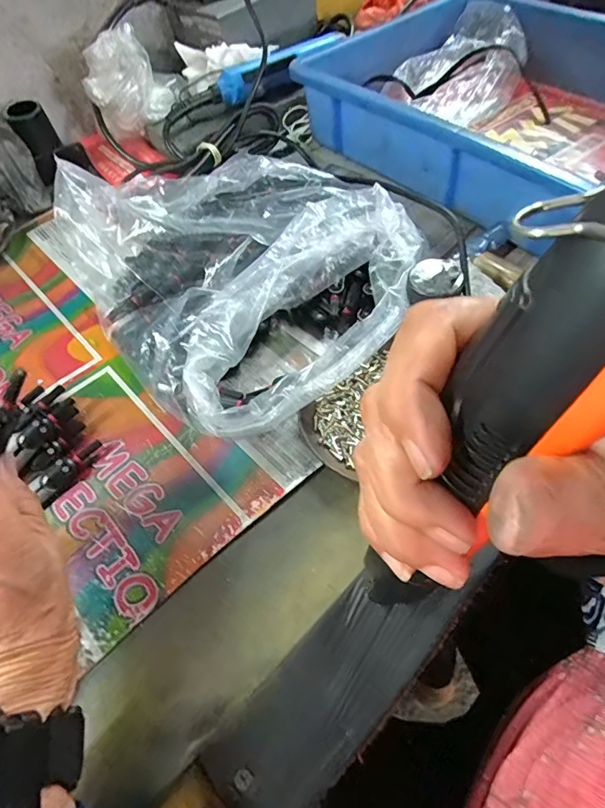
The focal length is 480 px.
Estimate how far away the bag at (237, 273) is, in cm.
38.6
